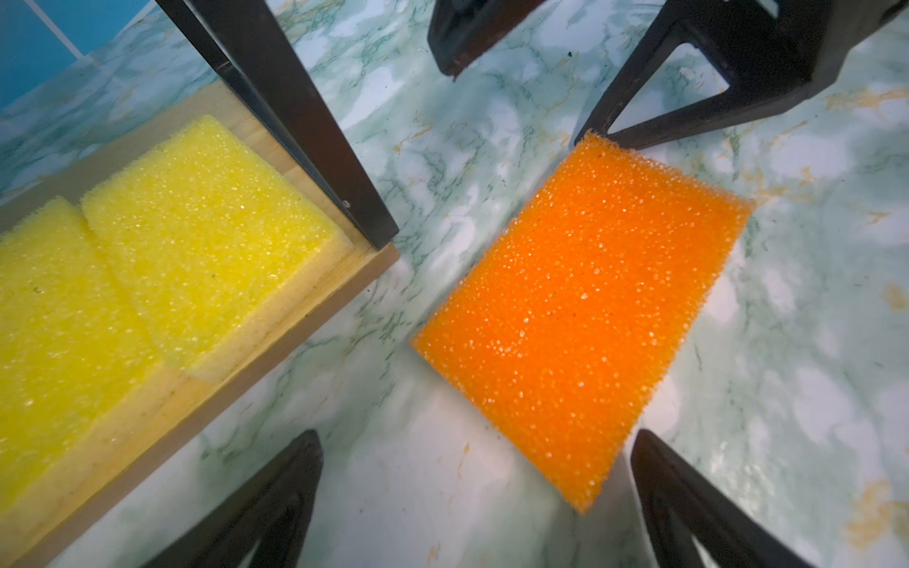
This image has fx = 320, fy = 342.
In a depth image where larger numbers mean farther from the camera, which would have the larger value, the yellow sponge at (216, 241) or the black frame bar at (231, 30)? The yellow sponge.
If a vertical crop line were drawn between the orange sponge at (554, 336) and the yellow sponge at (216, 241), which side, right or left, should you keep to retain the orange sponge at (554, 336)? Right.
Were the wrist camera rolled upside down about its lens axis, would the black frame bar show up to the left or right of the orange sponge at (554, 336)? Right.
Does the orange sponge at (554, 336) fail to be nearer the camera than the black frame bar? Yes.
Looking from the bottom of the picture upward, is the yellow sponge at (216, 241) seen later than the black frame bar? No.
